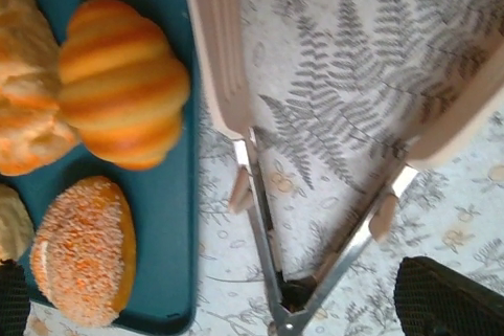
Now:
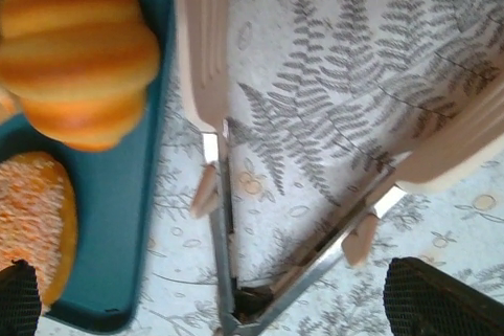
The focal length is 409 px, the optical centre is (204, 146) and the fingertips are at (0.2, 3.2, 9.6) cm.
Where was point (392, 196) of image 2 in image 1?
[406, 175]
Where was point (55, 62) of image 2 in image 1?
[106, 97]
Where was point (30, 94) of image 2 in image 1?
[88, 125]
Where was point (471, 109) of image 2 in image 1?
[466, 90]
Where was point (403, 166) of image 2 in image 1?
[414, 149]
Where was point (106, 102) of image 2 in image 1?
[149, 124]
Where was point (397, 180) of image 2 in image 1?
[408, 160]
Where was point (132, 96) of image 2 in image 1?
[170, 118]
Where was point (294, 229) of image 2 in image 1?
[327, 219]
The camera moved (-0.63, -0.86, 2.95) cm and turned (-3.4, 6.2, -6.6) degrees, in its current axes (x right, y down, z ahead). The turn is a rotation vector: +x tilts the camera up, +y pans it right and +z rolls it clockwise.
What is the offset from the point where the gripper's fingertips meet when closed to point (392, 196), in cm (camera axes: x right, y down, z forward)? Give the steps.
Match in image 1: (406, 175)
Lens distortion: small
Without the rotation = (406, 175) rotated by (3.4, -6.2, 6.6) degrees = (350, 169)
Parallax in x = 350 - 392 = -42 px
Pixels from centre = 350 - 204 = 146 px
Depth = (focal length × move right - pixels from centre × move ahead) / parallax = (409 × (-0.63) - 146 × 2.95) / (-42) = (-257.67 - 430.7) / (-42) = -688.37 / (-42) = 16.4 cm
Right of the camera = (x - centre x) × depth / focal length = (392 - 204) × 16.4 / 409 = 7.5 cm
Down from the camera = (y - centre y) × depth / focal length = (196 - 146) × 16.4 / 409 = 2.0 cm
From the fingertips = (right, down, depth) - fingertips = (7.5, 2.0, 16.4) - (0.2, 3.2, 9.6) = (7.3, -1.2, 6.8) cm
Would the fingertips close on that exact spot? no
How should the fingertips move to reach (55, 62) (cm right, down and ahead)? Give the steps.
Match in image 1: (106, 97)
Lens distortion: small
Without the rotation = (106, 97) rotated by (3.4, -6.2, 6.6) degrees = (65, 56)
Parallax in x = 65 - 55 = 10 px
Pixels from centre = 65 - 204 = -139 px
Depth = (focal length × move right - pixels from centre × move ahead) / parallax = (409 × (-0.63) - (-139) × 2.95) / 10 = (-257.67 - (-410.05)) / 10 = 152.38 / 10 = 15.2 cm
Right of the camera = (x - centre x) × depth / focal length = (55 - 204) × 15.2 / 409 = -5.5 cm
Down from the camera = (y - centre y) × depth / focal length = (62 - 146) × 15.2 / 409 = -3.1 cm
From the fingertips = (right, down, depth) - fingertips = (-5.5, -3.1, 15.2) - (0.2, 3.2, 9.6) = (-5.7, -6.3, 5.6) cm
Would the fingertips close on that exact spot? no
